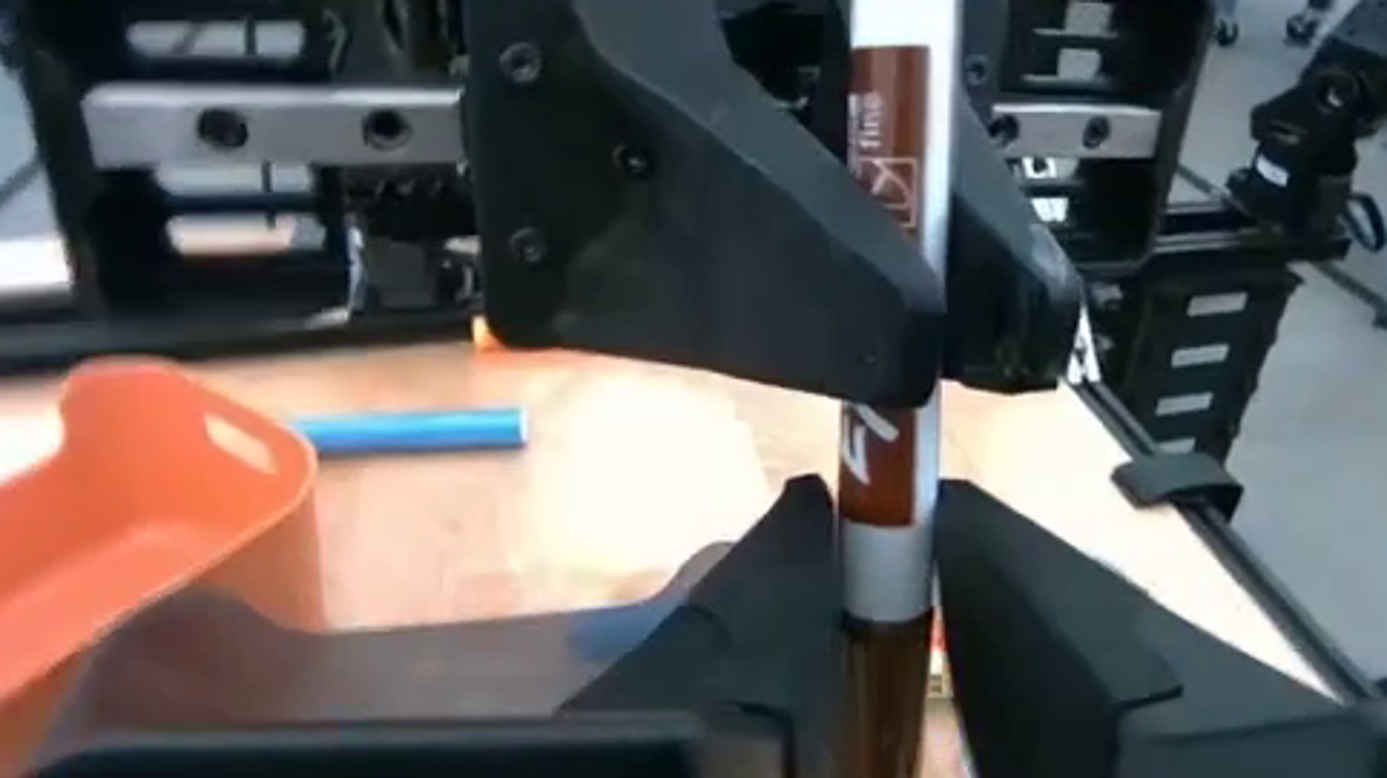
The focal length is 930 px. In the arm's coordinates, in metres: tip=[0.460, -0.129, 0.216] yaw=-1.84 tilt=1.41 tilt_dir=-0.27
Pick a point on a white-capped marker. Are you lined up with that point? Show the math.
White-capped marker: pixel (894, 113)
Going straight down, the gripper lands at: (874, 513)
Gap right in the picture ≈ -0.001 m
Gap up in the picture ≈ 0.003 m
Picture right, in the arm's axes = (cos(yaw), sin(yaw)) = (cos(-1.84), sin(-1.84)) = (-0.266, -0.964)
Picture up, in the arm's axes = (-sin(yaw), cos(yaw)) = (0.964, -0.266)
Move = gap right × picture right + gap up × picture up = -0.001 × (-0.266, -0.964) + 0.003 × (0.964, -0.266) = (0.003, 0.000) m
New position = tip + move = (0.460, -0.129) + (0.003, 0.000) = (0.463, -0.129) m
Length of the move = √(0.003² + 0.000²) = 0.003 m
Lined up (within 0.02 m)? 0.003 < 0.02, so yes
